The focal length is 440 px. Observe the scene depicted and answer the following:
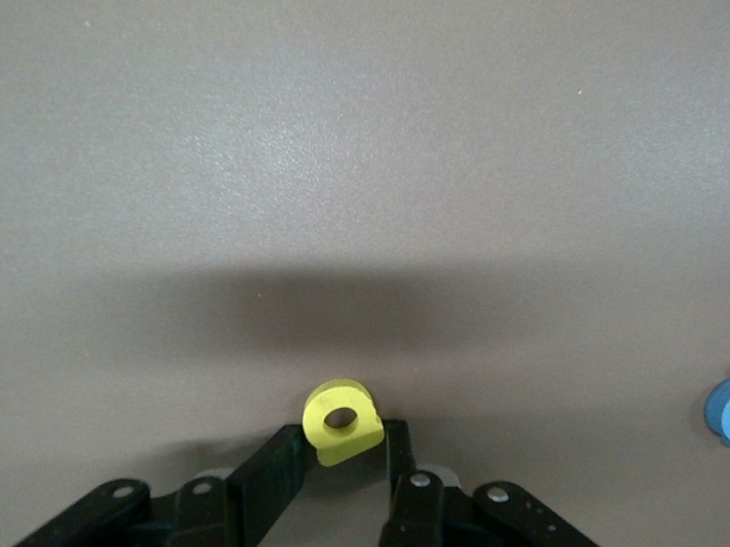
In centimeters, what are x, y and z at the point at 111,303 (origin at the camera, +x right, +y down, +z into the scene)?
(-8.2, 0.8, 14.1)

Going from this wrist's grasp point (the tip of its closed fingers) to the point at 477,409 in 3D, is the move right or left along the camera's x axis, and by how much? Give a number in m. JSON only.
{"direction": "right", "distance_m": 0.050}

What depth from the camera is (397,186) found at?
14.8cm

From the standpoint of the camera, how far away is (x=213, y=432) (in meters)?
0.15

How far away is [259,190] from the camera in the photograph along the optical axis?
0.468 feet

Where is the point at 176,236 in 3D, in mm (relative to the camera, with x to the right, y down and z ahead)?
(-62, -13, 141)

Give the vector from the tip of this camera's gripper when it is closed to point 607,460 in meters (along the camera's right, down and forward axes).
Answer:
(0.102, 0.008, 0.004)

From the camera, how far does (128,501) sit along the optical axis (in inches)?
4.14

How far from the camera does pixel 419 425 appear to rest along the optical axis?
15.8cm

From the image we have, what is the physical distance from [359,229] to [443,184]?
1.27 inches

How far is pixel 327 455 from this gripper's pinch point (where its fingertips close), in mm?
20

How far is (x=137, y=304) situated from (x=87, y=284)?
1.6 cm

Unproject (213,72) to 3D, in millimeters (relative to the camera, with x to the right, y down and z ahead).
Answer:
(-48, -65, 137)

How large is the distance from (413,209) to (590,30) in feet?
0.29

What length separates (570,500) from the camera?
0.17 meters

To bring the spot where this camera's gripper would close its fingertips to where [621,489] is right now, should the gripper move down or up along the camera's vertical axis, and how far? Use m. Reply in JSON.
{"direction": "down", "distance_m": 0.020}

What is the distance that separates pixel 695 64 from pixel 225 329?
0.19m

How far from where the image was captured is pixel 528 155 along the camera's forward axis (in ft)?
0.50

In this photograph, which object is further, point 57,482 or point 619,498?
point 619,498

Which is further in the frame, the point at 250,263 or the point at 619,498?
the point at 619,498

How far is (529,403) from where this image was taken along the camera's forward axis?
16.2 cm

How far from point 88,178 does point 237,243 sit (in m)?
0.05

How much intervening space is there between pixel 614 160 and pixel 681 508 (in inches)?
5.53

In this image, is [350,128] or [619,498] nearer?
[350,128]

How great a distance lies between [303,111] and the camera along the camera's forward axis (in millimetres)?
142
